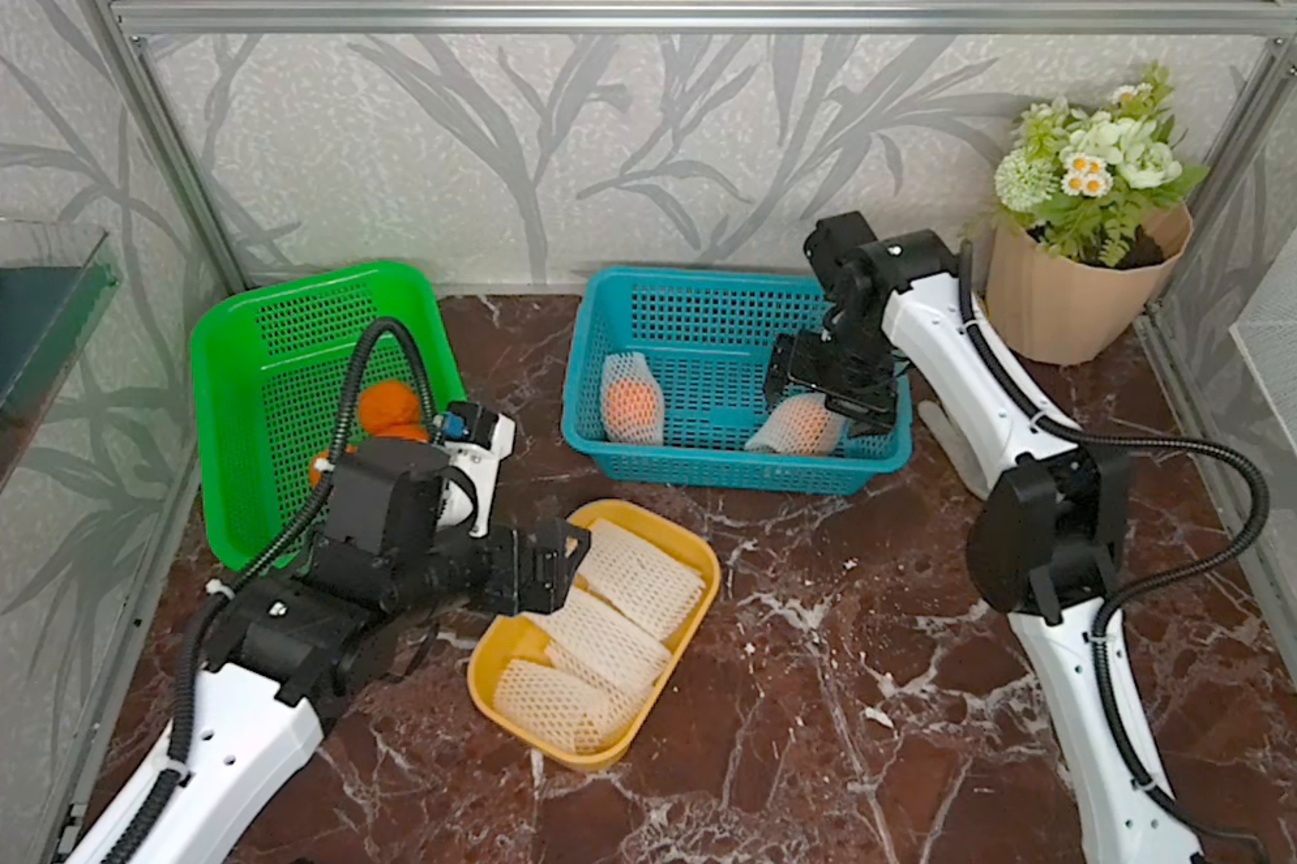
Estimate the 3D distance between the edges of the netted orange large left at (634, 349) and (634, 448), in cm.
12.0
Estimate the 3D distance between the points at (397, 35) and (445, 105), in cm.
8.9
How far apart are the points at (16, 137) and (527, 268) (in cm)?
56.6
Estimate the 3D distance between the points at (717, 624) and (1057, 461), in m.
0.396
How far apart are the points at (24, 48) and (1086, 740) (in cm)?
104.6
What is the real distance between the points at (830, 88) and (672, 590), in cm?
56.9
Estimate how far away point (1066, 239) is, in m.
0.972
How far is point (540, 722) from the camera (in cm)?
83.5
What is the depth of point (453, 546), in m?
0.647
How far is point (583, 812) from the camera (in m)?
0.837
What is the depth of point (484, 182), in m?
1.148
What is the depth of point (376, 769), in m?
0.858
